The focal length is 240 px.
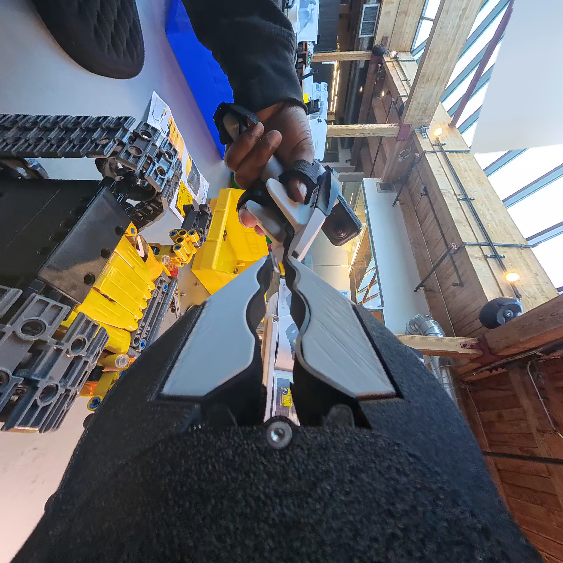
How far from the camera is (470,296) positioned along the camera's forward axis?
3591 mm

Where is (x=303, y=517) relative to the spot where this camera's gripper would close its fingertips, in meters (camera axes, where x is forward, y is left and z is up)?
(-0.112, -0.004, -0.055)

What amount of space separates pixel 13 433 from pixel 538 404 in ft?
11.873

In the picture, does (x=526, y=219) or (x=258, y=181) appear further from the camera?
(x=526, y=219)

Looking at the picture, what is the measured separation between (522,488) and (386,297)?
2.800 m

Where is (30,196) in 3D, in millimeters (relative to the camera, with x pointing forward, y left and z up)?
(117, 125, 42)

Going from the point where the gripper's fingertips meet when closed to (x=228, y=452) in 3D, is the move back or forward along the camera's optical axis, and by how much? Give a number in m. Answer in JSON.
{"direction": "back", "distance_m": 0.104}

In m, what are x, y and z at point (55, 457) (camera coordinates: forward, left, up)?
(0.206, 0.198, -0.154)

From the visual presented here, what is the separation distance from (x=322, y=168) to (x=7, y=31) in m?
0.254

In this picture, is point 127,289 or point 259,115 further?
point 259,115

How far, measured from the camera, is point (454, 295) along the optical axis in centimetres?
393.8

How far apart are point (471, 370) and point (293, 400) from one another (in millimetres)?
3693

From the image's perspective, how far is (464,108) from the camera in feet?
14.990

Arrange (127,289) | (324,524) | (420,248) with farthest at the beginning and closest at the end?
(420,248) → (127,289) → (324,524)

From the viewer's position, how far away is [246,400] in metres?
0.073

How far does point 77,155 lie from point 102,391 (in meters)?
0.128

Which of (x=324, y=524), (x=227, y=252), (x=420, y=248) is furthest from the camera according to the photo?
(x=420, y=248)

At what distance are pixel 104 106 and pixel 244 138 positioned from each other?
0.527ft

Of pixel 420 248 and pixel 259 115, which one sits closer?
pixel 259 115

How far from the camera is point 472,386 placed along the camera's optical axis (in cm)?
342.3

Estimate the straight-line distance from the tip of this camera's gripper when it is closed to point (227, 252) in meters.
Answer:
0.516

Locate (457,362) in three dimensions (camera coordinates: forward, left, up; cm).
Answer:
(298.7, -222.3, -102.9)

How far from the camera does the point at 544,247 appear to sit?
10.842 feet

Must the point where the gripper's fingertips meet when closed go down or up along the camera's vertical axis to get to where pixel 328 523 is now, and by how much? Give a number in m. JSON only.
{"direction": "down", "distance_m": 0.055}

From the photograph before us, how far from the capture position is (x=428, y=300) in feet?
14.189

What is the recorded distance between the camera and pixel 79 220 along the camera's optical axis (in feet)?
0.351

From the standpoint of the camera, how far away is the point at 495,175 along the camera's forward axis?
4.204 m
